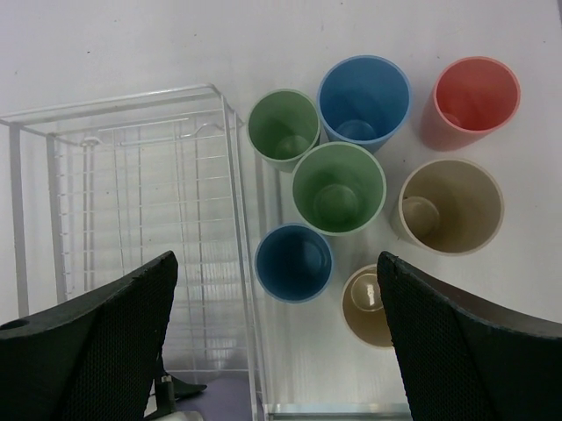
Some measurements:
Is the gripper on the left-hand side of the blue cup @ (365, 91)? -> yes
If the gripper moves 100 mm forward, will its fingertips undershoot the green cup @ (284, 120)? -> yes
